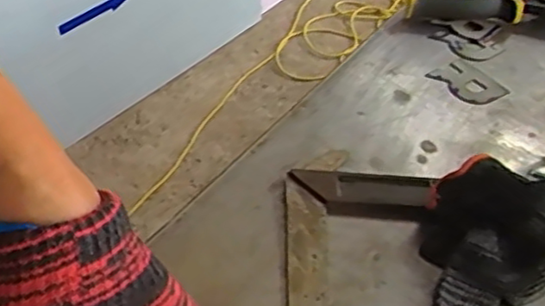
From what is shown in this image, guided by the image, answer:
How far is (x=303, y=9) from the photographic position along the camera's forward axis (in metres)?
2.131

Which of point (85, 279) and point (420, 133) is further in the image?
point (420, 133)

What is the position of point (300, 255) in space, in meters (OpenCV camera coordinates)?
(0.017, 0.064, 0.415)

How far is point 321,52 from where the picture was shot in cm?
199.4

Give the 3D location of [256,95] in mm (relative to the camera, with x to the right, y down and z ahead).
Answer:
(-42, -152, 1764)

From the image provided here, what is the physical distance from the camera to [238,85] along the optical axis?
5.736 feet

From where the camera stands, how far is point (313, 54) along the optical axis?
78.29 inches

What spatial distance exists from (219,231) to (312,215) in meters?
0.061

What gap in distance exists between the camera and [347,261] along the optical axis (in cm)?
41.5

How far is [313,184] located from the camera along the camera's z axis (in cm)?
45.4

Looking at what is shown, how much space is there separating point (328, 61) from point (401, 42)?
1286 mm

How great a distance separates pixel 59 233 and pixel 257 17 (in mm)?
1781

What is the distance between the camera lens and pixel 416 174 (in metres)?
0.483

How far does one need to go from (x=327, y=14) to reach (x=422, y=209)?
69.20 inches

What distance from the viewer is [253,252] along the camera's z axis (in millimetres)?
414

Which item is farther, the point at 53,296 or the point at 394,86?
the point at 394,86

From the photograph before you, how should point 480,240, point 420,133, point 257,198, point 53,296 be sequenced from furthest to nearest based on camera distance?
point 420,133, point 257,198, point 480,240, point 53,296

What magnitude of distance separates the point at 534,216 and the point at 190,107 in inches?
49.59

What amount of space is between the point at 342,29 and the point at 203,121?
2.131 feet

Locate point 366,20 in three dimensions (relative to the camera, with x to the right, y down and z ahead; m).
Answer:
(0.275, -0.391, 1.994)

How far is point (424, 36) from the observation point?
2.068 feet

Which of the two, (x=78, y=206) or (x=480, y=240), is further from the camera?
(x=480, y=240)

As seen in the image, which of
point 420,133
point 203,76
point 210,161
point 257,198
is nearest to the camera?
point 257,198
